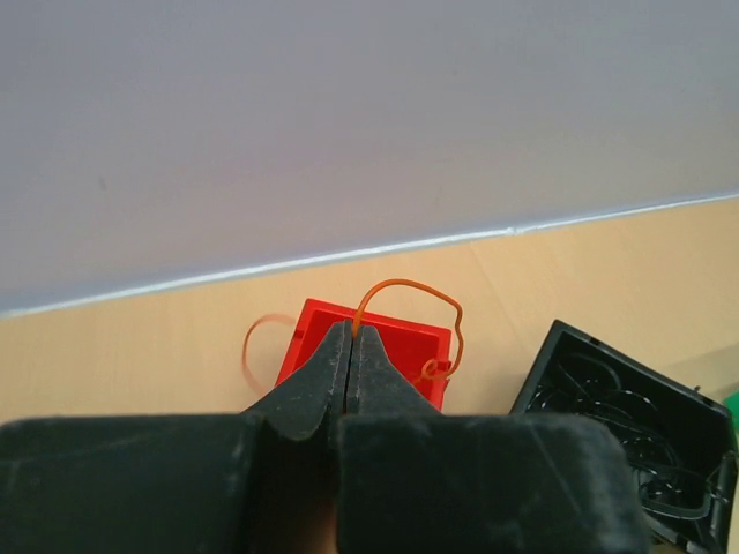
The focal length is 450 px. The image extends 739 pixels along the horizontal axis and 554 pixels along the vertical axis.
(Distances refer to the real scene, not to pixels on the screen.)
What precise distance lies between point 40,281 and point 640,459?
54.9 cm

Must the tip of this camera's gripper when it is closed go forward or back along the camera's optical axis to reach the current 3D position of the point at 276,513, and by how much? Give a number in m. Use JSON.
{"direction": "back", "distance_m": 0.101}

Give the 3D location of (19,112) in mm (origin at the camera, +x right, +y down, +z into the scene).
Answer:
(-236, -114, 298)

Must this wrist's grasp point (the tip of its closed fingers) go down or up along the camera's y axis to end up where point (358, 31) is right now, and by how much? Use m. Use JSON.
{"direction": "up", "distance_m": 0.194}

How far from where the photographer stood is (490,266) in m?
0.506

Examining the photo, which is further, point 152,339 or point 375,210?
point 375,210

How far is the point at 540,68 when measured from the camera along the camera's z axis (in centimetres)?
38.1

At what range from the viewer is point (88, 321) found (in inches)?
16.82

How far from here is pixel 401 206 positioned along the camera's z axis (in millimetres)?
471

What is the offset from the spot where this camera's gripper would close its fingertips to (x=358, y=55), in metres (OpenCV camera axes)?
(-0.005, -0.183, 0.181)

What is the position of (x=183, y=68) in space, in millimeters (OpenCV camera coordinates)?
(-129, -146, 304)

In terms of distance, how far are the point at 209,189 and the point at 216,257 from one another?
8.9cm

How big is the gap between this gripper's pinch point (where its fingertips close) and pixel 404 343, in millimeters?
221

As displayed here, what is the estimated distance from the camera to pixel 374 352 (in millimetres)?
113

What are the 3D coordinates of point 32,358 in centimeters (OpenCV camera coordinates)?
(-30.5, 6.7, 40.0)

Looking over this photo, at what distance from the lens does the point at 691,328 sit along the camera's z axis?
474 mm

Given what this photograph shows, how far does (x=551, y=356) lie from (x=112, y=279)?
16.19 inches

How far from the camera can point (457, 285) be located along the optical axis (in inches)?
19.16

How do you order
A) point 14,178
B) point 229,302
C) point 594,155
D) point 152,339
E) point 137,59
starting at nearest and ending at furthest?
point 137,59
point 14,178
point 152,339
point 229,302
point 594,155

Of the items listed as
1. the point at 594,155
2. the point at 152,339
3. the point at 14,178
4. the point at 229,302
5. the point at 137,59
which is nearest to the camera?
the point at 137,59

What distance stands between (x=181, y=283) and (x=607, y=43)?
17.81 inches

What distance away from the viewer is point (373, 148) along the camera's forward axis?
15.82 inches

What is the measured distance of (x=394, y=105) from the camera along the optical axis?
1.222 feet

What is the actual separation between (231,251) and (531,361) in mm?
316

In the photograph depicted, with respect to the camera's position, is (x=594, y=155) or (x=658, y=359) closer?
(x=658, y=359)

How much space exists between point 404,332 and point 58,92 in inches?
11.51
